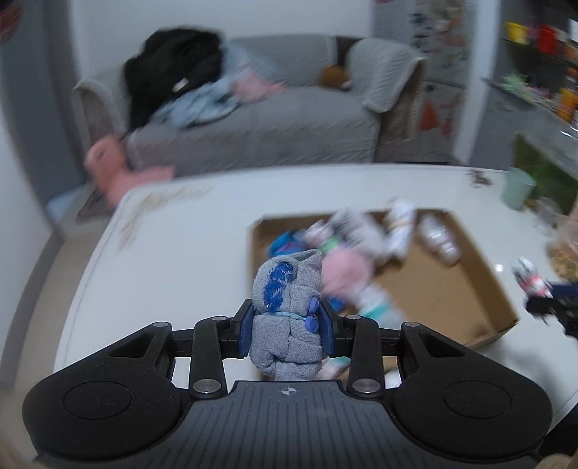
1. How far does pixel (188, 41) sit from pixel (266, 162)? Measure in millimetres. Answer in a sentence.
Going straight from pixel (266, 162) to pixel (188, 41) covers 795 millimeters.
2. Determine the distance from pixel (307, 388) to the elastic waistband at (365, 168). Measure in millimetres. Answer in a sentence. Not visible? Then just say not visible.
not visible
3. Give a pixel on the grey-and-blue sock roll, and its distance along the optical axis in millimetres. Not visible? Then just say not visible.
(287, 307), 132 millimeters
